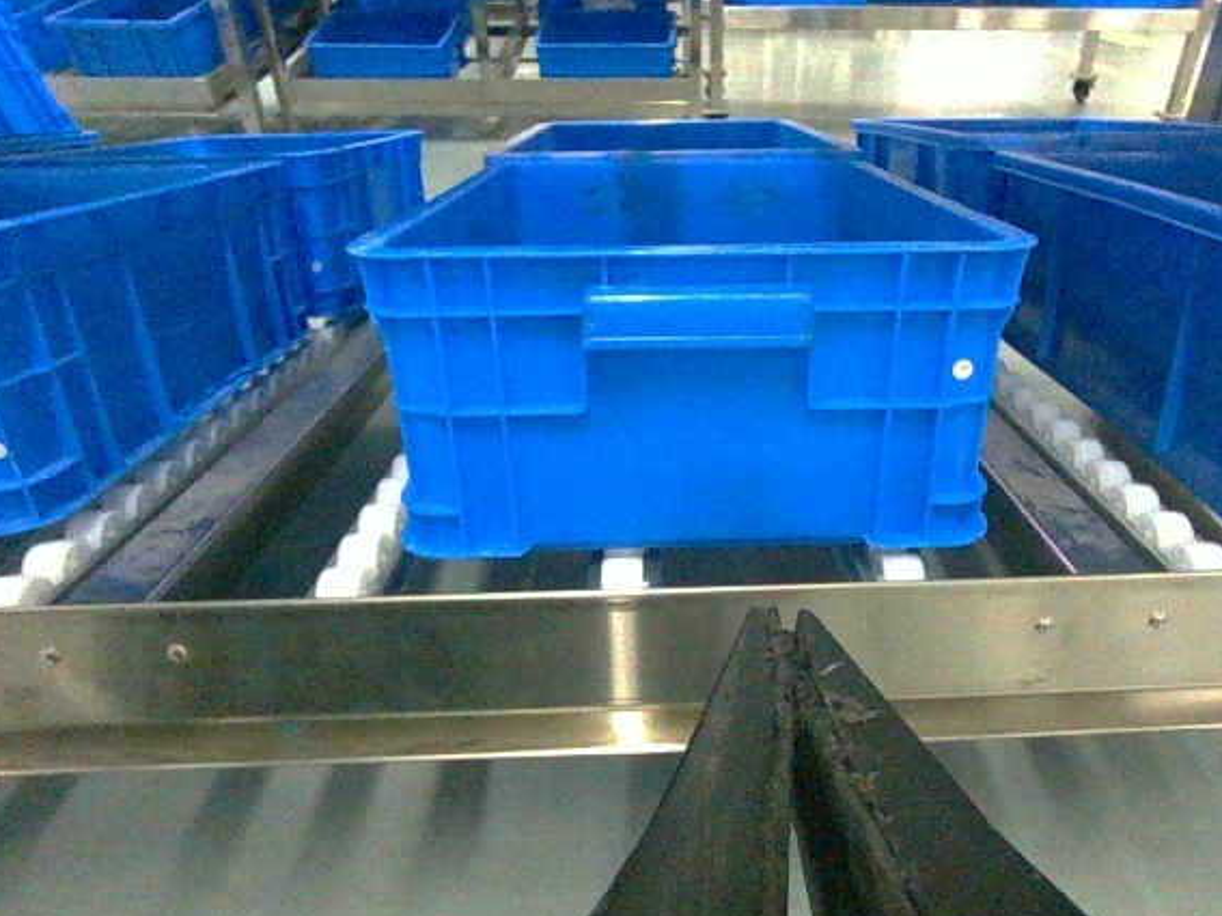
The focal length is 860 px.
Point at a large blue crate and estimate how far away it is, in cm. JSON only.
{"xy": [660, 348], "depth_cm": 38.7}
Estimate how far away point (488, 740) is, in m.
0.42
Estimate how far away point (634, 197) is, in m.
0.78
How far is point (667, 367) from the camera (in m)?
0.41
